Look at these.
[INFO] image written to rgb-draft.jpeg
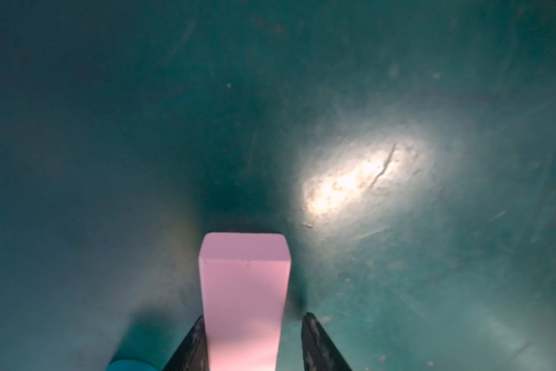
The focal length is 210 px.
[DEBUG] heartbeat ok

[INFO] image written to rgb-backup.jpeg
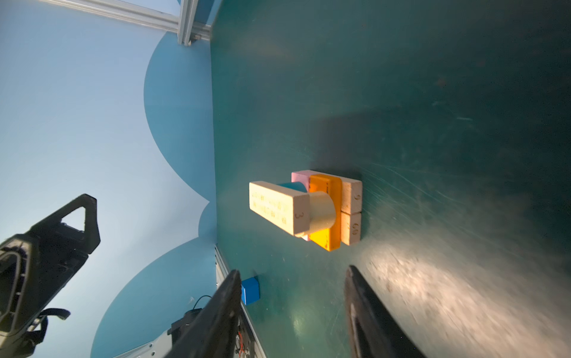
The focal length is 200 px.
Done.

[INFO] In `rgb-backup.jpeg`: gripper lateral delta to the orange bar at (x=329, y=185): right 1.4in
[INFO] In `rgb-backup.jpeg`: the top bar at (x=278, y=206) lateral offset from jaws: left 0.2in
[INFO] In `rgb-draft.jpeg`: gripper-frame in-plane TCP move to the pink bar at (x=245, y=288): left 0.1in and up 1.3in
